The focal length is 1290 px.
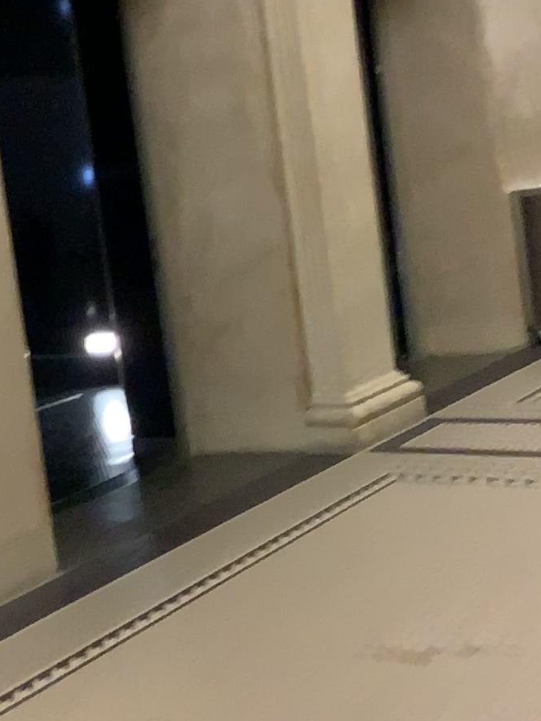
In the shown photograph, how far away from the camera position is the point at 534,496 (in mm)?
5022

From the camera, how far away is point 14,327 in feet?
15.3

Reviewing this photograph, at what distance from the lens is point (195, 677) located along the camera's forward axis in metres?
3.70

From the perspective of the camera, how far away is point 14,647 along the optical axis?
4058mm

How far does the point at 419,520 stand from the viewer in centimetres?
488

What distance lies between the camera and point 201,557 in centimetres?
474
